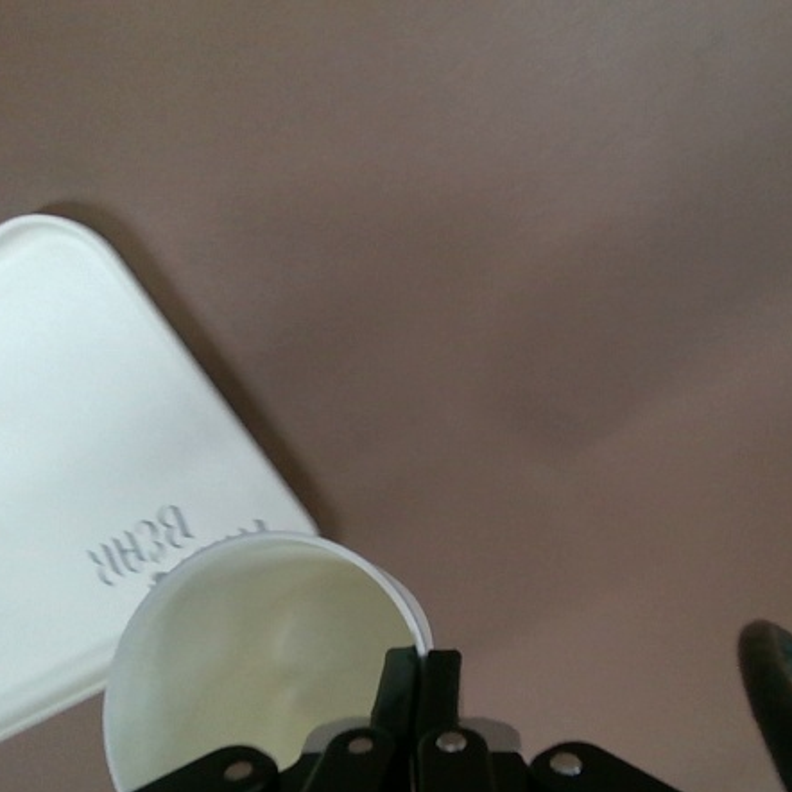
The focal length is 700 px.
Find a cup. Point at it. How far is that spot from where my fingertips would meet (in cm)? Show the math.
Where the fingertips would meet: at (422, 685), depth: about 16.4 cm
Cup: at (255, 645), depth: about 20.5 cm
Forward = object depth - fingertip depth = 20.5 - 16.4 = 4.1 cm
Right of the fingertips: about -5.2 cm
Down from the fingertips: about 0.4 cm
Distance = sqrt(forward^2 + right^2 + down^2) = sqrt(4.1^2 + (-5.2)^2 + 0.4^2) = 6.6 cm
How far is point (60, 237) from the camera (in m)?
0.304
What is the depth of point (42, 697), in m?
0.404
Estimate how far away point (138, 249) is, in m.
0.310
